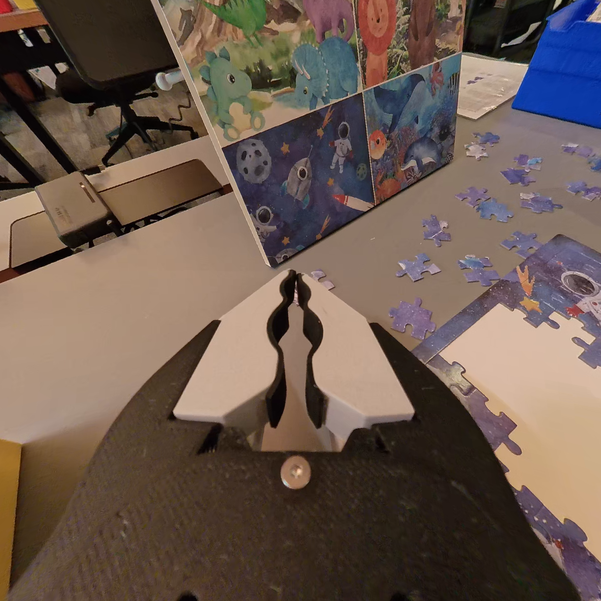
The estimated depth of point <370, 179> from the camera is 28 centimeters.
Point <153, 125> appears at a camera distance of 178 centimeters.
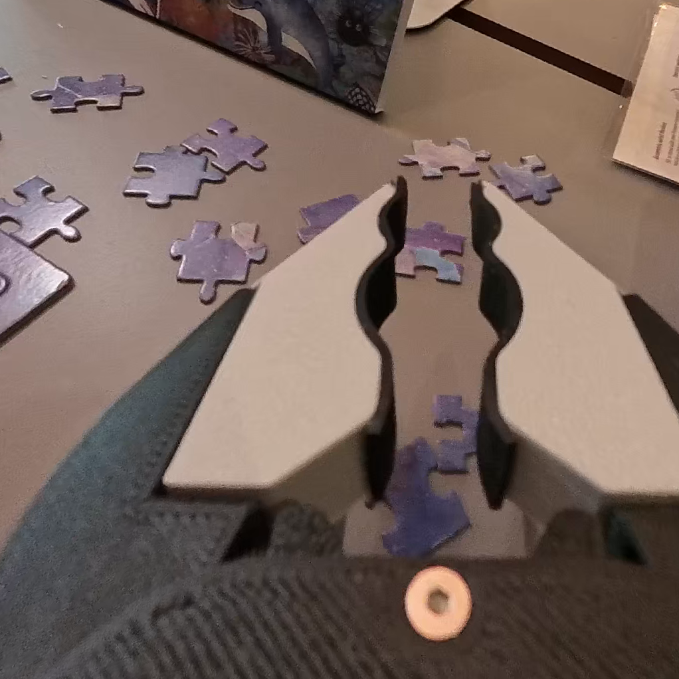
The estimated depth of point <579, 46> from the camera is 32 centimeters.
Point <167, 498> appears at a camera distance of 7 centimeters.
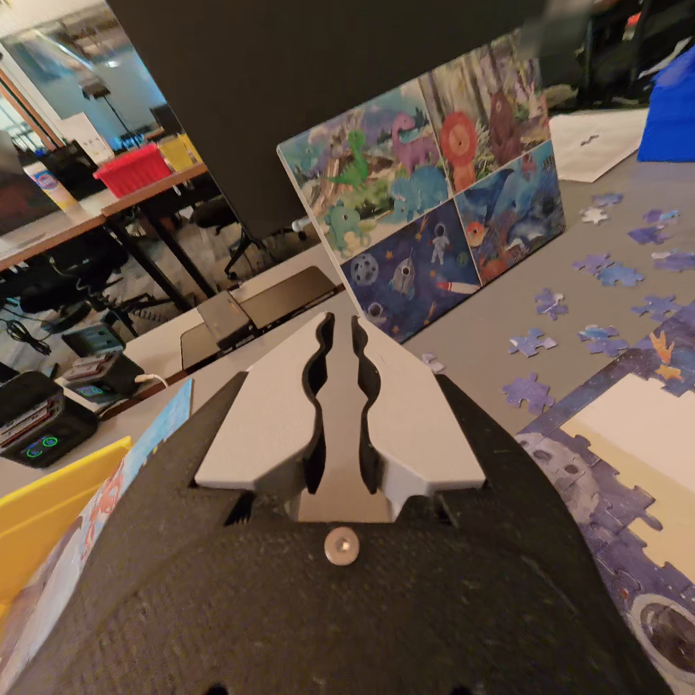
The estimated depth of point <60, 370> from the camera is 198 centimeters.
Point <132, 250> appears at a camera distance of 158 centimeters.
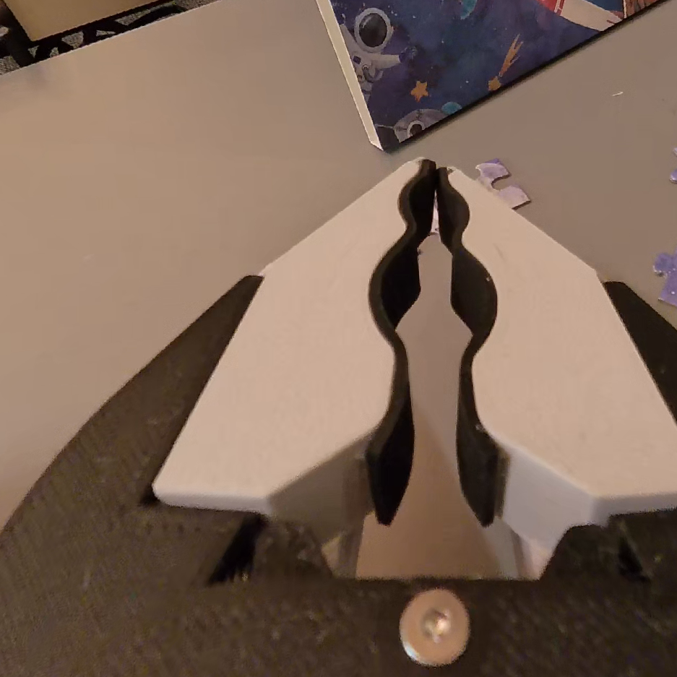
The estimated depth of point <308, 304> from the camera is 9 centimeters.
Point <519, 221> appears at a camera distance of 10 centimeters.
